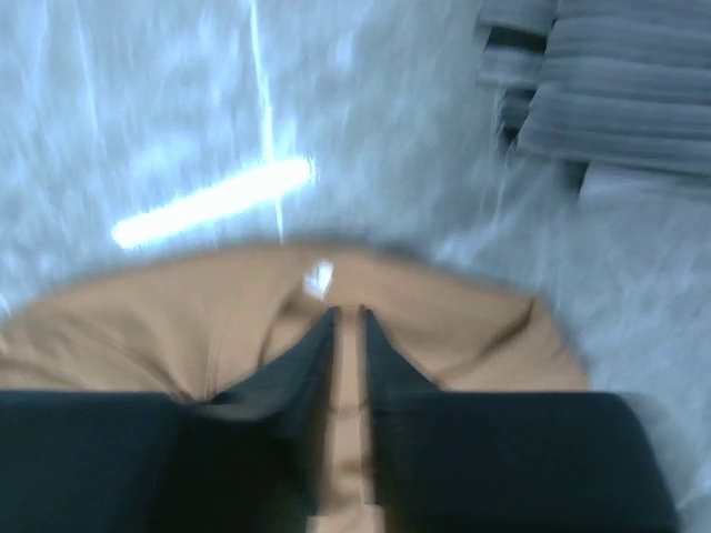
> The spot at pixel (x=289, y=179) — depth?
7.4 inches
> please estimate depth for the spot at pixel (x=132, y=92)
7.1 inches
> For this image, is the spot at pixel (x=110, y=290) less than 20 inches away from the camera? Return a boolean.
true
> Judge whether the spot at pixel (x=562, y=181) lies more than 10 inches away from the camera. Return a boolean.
false
